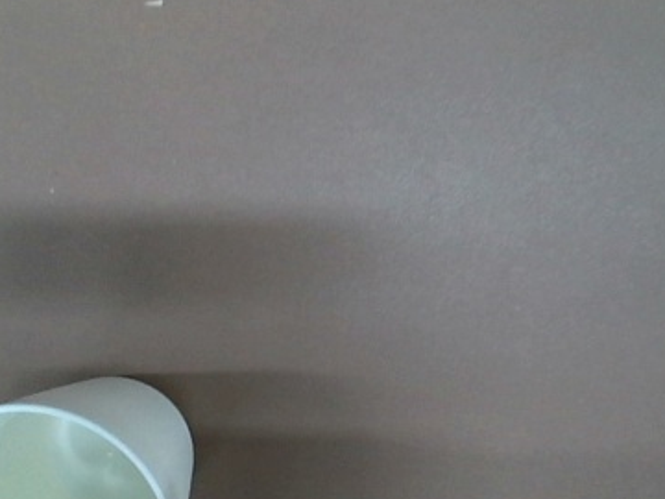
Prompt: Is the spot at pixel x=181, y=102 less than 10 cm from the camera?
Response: No.

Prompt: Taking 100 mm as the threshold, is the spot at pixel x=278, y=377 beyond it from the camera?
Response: Yes.

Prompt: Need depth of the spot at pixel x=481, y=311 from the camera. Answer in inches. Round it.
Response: 10 in.

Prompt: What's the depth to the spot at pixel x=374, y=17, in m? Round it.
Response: 0.25 m.

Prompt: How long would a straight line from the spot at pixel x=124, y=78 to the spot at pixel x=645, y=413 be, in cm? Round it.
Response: 22 cm.

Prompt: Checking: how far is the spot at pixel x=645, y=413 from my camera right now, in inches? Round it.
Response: 10 in.

